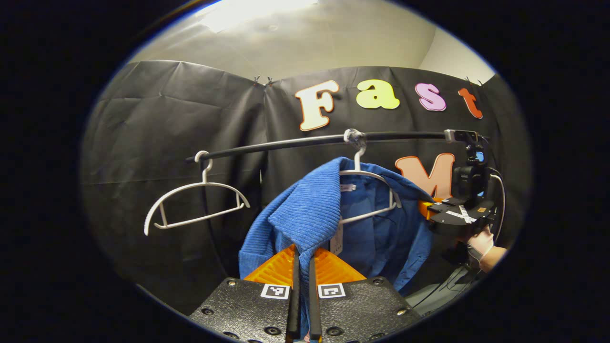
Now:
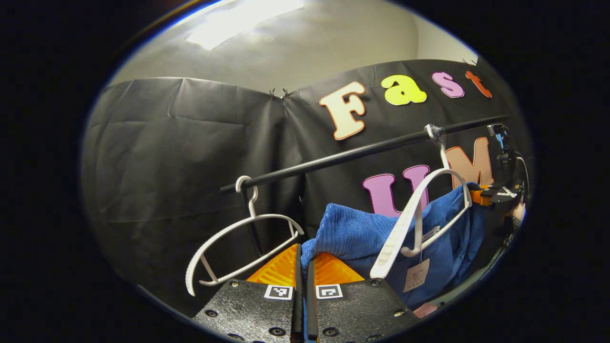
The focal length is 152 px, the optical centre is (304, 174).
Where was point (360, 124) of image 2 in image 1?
[325, 119]
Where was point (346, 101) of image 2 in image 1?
[318, 97]
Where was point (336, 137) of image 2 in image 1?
[302, 128]
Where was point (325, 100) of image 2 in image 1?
[300, 93]
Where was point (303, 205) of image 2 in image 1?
[262, 184]
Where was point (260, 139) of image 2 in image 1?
[232, 121]
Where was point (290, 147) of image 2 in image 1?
[260, 131]
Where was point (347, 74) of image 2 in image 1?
[330, 72]
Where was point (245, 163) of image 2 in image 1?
[215, 140]
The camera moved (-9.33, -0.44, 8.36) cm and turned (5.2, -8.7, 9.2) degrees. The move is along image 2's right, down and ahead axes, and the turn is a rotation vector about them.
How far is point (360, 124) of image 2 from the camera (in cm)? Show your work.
In image 1: (325, 119)
Lens distortion: too large to triangulate
Estimated depth ≈ 65.4 cm
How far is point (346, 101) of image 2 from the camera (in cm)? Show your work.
In image 1: (318, 97)
Lens distortion: too large to triangulate
Estimated depth ≈ 70.0 cm
